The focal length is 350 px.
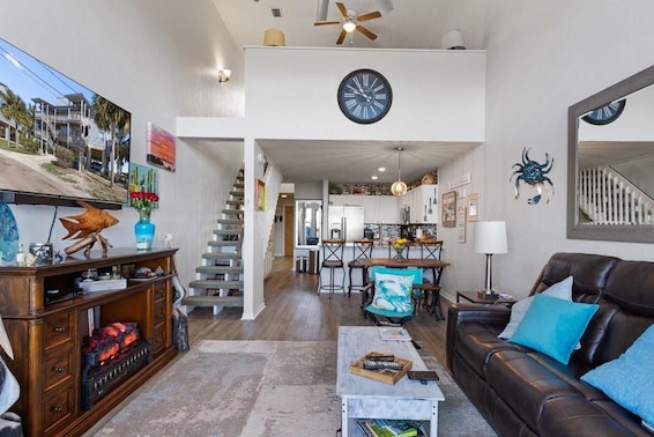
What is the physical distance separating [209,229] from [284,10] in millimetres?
4012

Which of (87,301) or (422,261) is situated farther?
(422,261)

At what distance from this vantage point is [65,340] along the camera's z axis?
2.10 meters

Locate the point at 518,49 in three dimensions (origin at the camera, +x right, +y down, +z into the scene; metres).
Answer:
(2.16, -1.91, 3.90)

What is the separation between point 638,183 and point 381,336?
2.00 metres

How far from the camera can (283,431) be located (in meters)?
2.11

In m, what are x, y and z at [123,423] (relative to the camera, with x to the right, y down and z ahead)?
(-1.29, 1.30, 2.23)

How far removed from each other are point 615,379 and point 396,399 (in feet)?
3.32

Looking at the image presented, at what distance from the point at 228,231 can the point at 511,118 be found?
15.6 feet

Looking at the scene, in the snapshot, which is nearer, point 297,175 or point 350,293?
point 350,293

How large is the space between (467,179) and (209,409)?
4729 mm

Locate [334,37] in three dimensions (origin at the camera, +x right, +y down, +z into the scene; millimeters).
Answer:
(161, -3619, 7086)

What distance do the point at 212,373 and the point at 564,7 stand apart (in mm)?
4434

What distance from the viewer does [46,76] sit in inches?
99.0

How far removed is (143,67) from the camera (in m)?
4.05

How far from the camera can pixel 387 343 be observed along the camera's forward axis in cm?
240

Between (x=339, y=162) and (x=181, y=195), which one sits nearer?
(x=181, y=195)

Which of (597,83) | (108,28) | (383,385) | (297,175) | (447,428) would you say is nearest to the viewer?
(383,385)

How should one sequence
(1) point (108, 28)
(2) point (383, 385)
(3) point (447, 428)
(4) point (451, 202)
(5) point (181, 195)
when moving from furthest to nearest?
(4) point (451, 202)
(5) point (181, 195)
(1) point (108, 28)
(3) point (447, 428)
(2) point (383, 385)

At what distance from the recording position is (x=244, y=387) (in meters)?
2.70

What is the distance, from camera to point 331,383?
276 centimetres

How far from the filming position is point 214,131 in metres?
4.92

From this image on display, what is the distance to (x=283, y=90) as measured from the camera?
4903 mm
